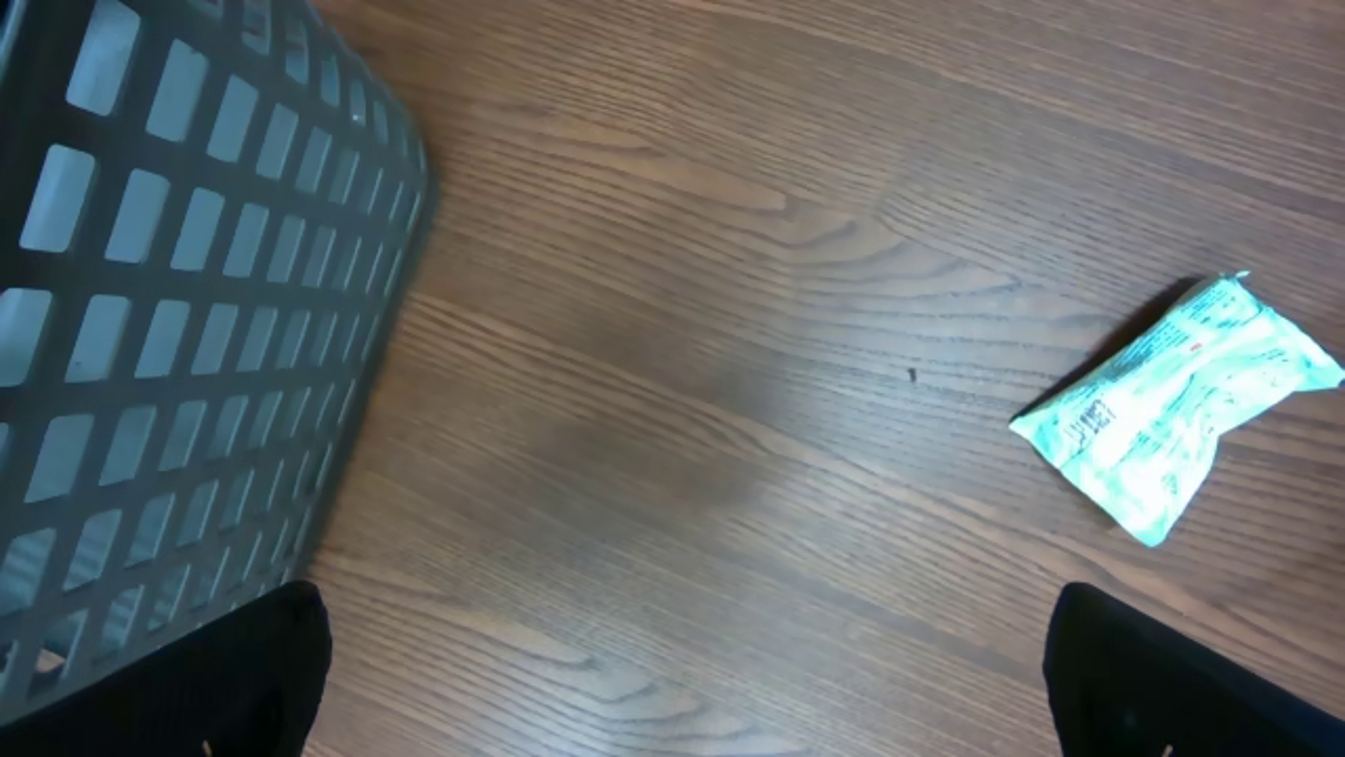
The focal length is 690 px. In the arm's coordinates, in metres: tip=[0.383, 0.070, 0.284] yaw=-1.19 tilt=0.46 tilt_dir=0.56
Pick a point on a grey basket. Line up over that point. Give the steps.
Grey basket: pixel (217, 181)
Spot straight below the gripper: (717, 438)
Error right in the image ≈ -0.159 m
Error up in the image ≈ 0.096 m
Image right, in the arm's axes = (cos(yaw), sin(yaw)) = (cos(-1.19), sin(-1.19)) = (0.372, -0.928)
Image up, in the arm's axes = (-sin(yaw), cos(yaw)) = (0.928, 0.372)
Move = error right * image right + error up * image up = -0.159 * (0.372, -0.928) + 0.096 * (0.928, 0.372) = (0.030, 0.183) m
Goal = tip + move = (0.383, 0.070) + (0.030, 0.183) = (0.413, 0.253) m
Length of the move = sqrt(0.030^2 + 0.183^2) = 0.185 m
Already lined up (within 0.02 m)? 0.185 >= 0.02, so no
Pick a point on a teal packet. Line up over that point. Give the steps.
Teal packet: pixel (1127, 430)
Spot straight below the gripper: (717, 438)
Error right in the image ≈ 0.206 m
Error up in the image ≈ 0.011 m
Image right, in the arm's axes = (cos(yaw), sin(yaw)) = (cos(-1.19), sin(-1.19)) = (0.372, -0.928)
Image up, in the arm's axes = (-sin(yaw), cos(yaw)) = (0.928, 0.372)
Move = error right * image right + error up * image up = 0.206 * (0.372, -0.928) + 0.011 * (0.928, 0.372) = (0.087, -0.187) m
Goal = tip + move = (0.383, 0.070) + (0.087, -0.187) = (0.470, -0.117) m
Length of the move = sqrt(0.087^2 + (-0.187)^2) = 0.206 m
Already lined up (within 0.02 m)? 0.206 >= 0.02, so no
